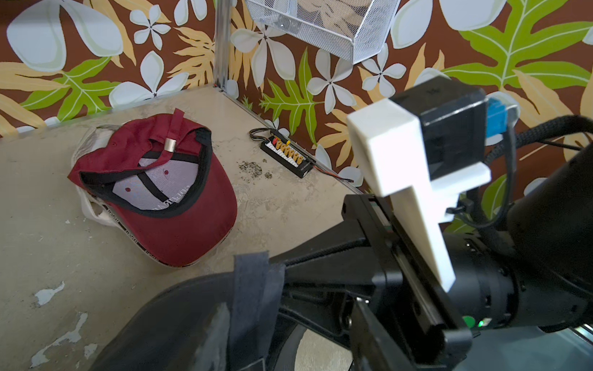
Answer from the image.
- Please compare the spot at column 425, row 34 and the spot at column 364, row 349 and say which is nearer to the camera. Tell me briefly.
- It looks like the spot at column 364, row 349 is nearer.
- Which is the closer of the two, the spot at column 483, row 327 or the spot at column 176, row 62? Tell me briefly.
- Should be the spot at column 483, row 327.
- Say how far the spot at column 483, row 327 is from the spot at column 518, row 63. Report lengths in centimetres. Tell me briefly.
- Straight line: 44 cm.
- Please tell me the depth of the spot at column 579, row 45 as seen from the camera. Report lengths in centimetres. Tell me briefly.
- It's roughly 35 cm from the lens.
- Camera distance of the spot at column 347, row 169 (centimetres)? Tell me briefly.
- Around 70 cm.
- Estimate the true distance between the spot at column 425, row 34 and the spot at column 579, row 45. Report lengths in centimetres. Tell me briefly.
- Estimated: 21 cm.
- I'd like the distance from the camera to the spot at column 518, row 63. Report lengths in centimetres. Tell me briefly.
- Around 40 cm.
